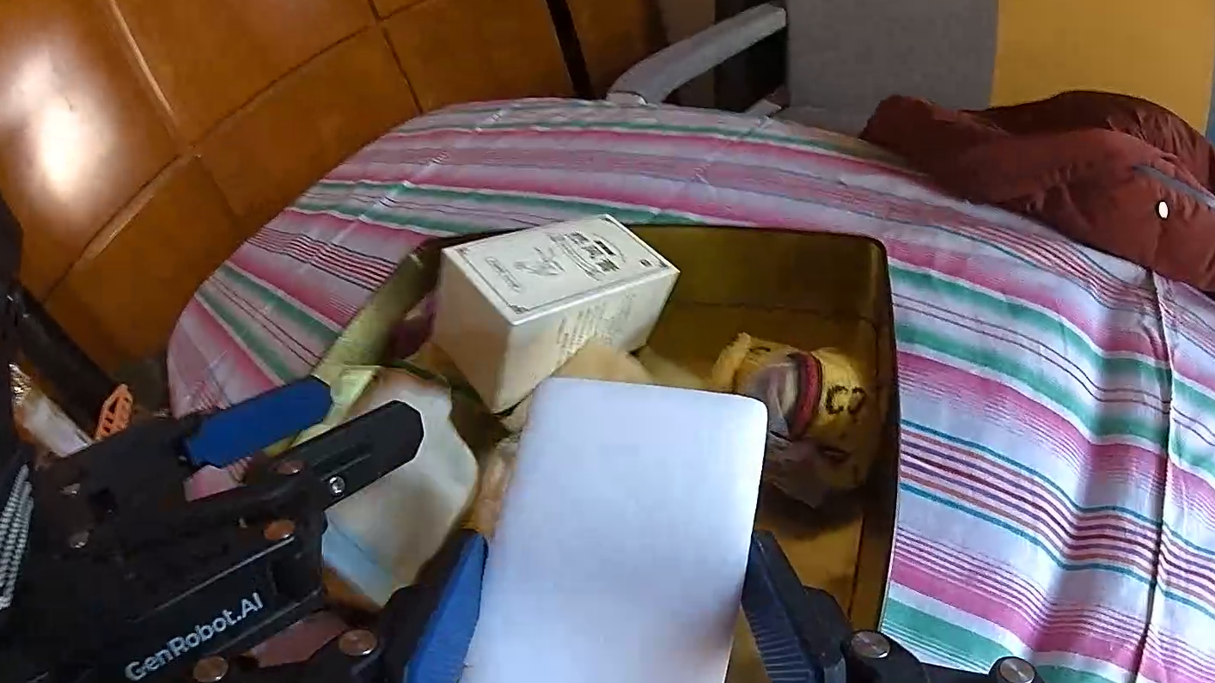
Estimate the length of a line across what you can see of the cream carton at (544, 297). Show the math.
Real size ~ 10.5 cm
Edge pixels: (448, 361), (638, 236)
Apparent size = sqrt((638 - 448)**2 + (361 - 236)**2) = 227 px
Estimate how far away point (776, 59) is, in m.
0.825
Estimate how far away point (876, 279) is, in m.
0.215
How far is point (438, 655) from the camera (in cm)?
8.2
